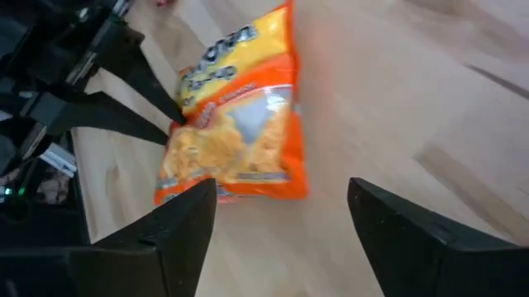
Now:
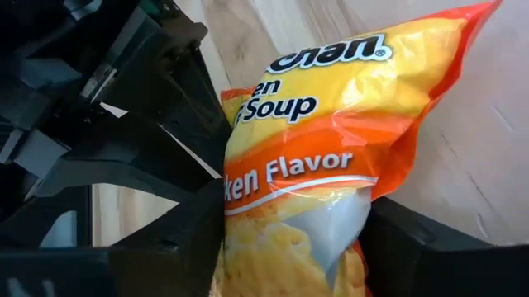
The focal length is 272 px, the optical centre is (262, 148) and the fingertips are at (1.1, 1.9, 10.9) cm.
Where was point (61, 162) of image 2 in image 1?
[64, 109]
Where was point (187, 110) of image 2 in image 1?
[141, 71]
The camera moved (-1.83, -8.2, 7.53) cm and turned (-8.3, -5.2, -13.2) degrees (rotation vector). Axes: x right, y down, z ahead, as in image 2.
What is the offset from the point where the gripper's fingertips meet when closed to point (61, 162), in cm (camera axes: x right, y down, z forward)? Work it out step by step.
In image 1: (64, 109)
Lens distortion: small
With the camera's turn undone = (64, 109) rotated by (8.3, 5.2, 13.2) degrees = (110, 30)
Disparity in y = 30 - 162 = -132 px
Pixels from centre = 30 - 148 = -118 px
Depth = (focal length * move down - pixels from centre * move ahead) / disparity = (272 * (-8.2) - (-118) * 7.53) / (-132) = (-2230.4 - (-888.54)) / (-132) = -1341.86 / (-132) = 10.2 cm
Right of the camera = (x - centre x) * depth / focal length = (61 - 262) * 10.2 / 272 = -7.5 cm
Down from the camera = (y - centre y) * depth / focal length = (162 - 148) * 10.2 / 272 = 0.5 cm
Offset = (right, down, depth) - fingertips = (-7.5, 0.5, 10.2) - (1.1, 1.9, 10.9) = (-8.6, -1.4, -0.7) cm
Between the fingers? no
